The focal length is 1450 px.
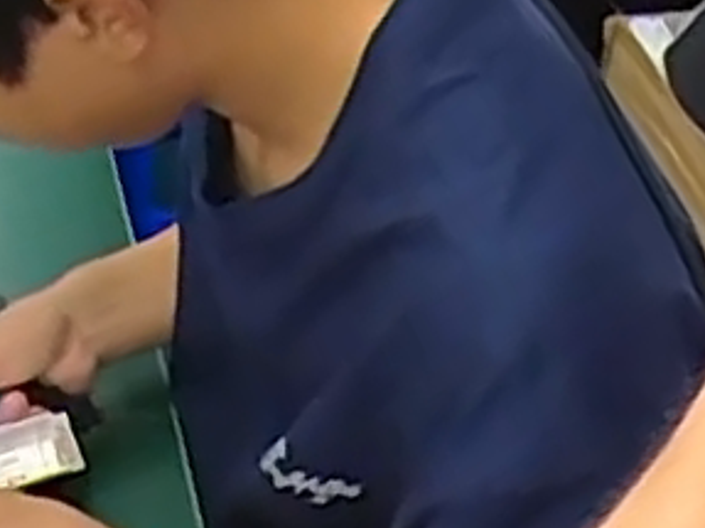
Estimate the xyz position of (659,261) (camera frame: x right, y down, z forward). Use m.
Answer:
(0.120, -0.001, 0.579)

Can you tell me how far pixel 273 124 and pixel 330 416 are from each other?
0.454 feet

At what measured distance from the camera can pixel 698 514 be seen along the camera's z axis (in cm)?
34.3

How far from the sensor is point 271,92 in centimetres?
65.4

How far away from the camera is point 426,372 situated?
56.1cm

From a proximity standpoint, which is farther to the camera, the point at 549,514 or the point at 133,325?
the point at 133,325

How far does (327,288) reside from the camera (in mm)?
623

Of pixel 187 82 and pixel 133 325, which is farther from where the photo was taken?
pixel 133 325

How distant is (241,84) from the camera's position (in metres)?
0.633

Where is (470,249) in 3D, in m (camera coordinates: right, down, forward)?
(0.045, -0.006, 0.559)

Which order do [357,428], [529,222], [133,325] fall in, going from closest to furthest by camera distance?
[529,222] < [357,428] < [133,325]

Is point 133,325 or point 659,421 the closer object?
point 659,421

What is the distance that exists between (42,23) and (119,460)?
39.5 cm

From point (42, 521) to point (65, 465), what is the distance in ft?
0.253

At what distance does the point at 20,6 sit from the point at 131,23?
0.044 m

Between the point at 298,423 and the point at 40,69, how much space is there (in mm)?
242

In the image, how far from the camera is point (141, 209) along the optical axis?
1.213 m

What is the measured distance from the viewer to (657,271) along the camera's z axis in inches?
22.78

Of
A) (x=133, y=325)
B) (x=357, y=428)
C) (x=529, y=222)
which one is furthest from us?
(x=133, y=325)

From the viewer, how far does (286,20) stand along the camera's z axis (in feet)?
2.076

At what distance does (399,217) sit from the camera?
1.903 ft

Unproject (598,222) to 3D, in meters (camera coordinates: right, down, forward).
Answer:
(0.093, -0.016, 0.559)

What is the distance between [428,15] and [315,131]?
127 millimetres
